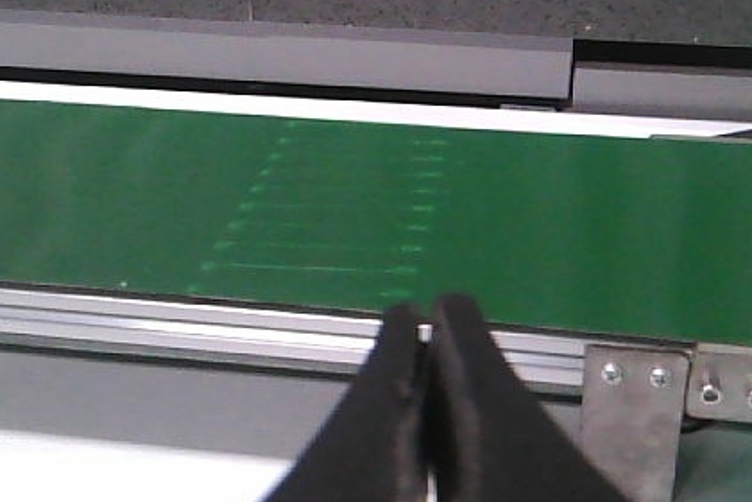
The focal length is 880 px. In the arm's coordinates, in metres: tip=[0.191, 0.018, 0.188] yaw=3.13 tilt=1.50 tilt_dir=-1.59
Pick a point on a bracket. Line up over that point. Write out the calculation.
Bracket: pixel (632, 384)
Going straight down, the gripper lands: below the picture
Offset right in the picture ≈ 0.069 m
Offset up in the picture ≈ 0.143 m
Picture right, in the arm's axes = (cos(yaw), sin(yaw)) = (cos(3.13), sin(3.13)) = (-1.000, 0.012)
Picture up, in the arm's axes = (-sin(yaw), cos(yaw)) = (-0.012, -1.000)
Move = offset right × picture right + offset up × picture up = 0.069 × (-1.000, 0.012) + 0.143 × (-0.012, -1.000) = (-0.071, -0.142) m
Goal = tip + move = (0.191, 0.018) + (-0.071, -0.142) = (0.120, -0.124) m
Length of the move = √((-0.071)² + (-0.142)²) = 0.159 m
Already lined up (within 0.02 m)? 0.159 ≥ 0.02, so no
